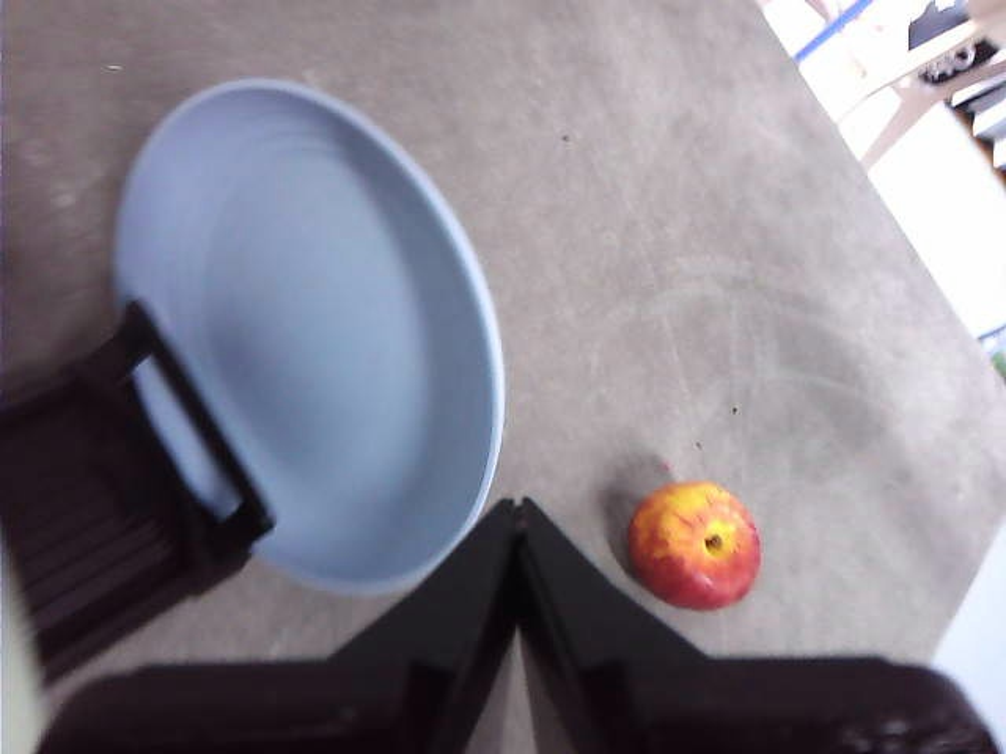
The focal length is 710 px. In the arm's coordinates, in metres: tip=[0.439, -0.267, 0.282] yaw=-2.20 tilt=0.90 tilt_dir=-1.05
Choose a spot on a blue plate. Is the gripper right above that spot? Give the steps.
Blue plate: at (305, 270)
Spot straight below the gripper: (261, 657)
Gap right in the picture: about -0.021 m, after correcting for the viewing angle (in raw pixels, the point is right of the landing spot)
Gap up in the picture: about 0.142 m
Picture right, in the arm's axes = (cos(yaw), sin(yaw)) = (cos(-2.20), sin(-2.20)) = (-0.589, -0.808)
Picture up, in the arm's axes = (-sin(yaw), cos(yaw)) = (0.808, -0.589)
Move = gap right * picture right + gap up * picture up = -0.021 * (-0.589, -0.808) + 0.142 * (0.808, -0.589) = (0.127, -0.067) m
Target = tip + move = (0.439, -0.267) + (0.127, -0.067) = (0.566, -0.334) m
Length of the move = sqrt(0.127^2 + (-0.067)^2) = 0.144 m
Lined up (within 0.02 m)? 0.144 >= 0.02, so no
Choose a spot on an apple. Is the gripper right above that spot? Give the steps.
Apple: at (693, 534)
Spot straight below the gripper: (261, 657)
Gap right in the picture: about 0.215 m
Gap up in the picture: about 0.065 m
Picture right, in the arm's axes = (cos(yaw), sin(yaw)) = (cos(-2.20), sin(-2.20)) = (-0.589, -0.808)
Picture up, in the arm's axes = (-sin(yaw), cos(yaw)) = (0.808, -0.589)
Move = gap right * picture right + gap up * picture up = 0.215 * (-0.589, -0.808) + 0.065 * (0.808, -0.589) = (-0.074, -0.212) m
Target = tip + move = (0.439, -0.267) + (-0.074, -0.212) = (0.365, -0.479) m
Length of the move = sqrt((-0.074)^2 + (-0.212)^2) = 0.225 m
Lined up (within 0.02 m)? 0.225 >= 0.02, so no
